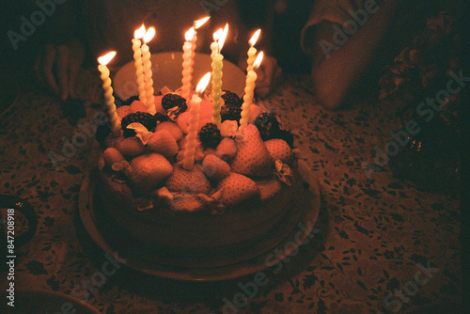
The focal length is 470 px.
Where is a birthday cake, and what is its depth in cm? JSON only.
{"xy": [202, 193], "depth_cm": 44.4}
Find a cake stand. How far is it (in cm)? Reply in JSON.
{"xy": [225, 262], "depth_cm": 46.2}
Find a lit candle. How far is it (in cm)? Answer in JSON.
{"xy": [218, 77], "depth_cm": 45.8}
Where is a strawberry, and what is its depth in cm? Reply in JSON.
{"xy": [252, 154], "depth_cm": 46.2}
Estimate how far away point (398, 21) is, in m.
0.646
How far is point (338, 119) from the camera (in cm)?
69.9
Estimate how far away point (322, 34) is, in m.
0.691
